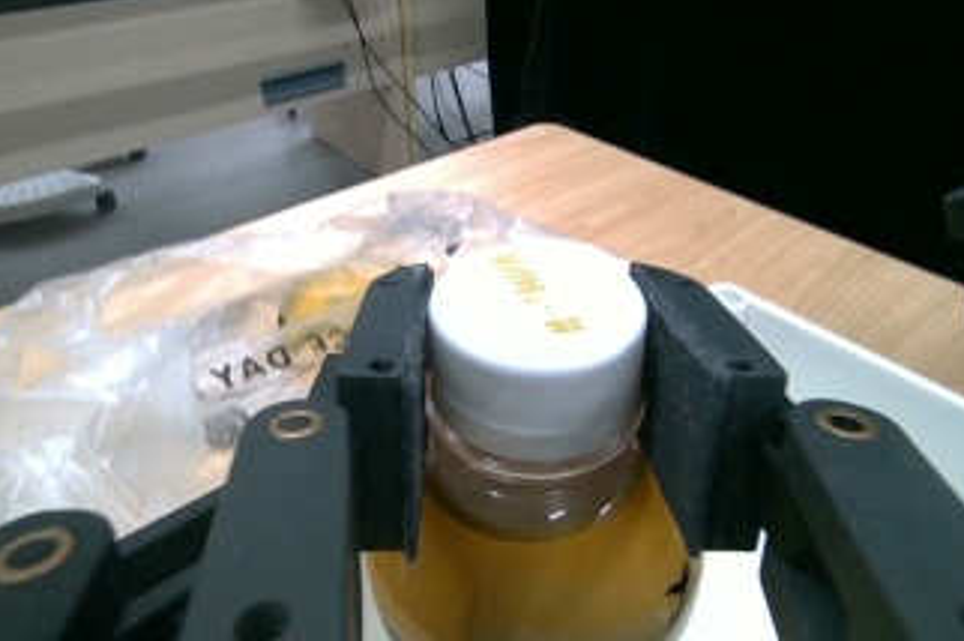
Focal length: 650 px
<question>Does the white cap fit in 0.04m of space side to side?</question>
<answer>yes</answer>
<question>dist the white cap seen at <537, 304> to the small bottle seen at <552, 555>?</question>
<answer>0.034m</answer>
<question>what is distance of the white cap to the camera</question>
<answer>0.090m</answer>
